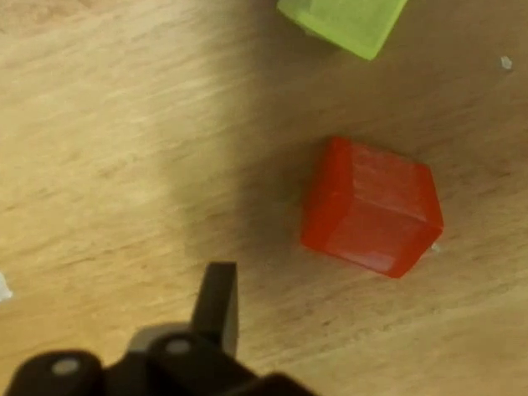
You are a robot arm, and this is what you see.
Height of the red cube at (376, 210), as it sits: 1.7 inches
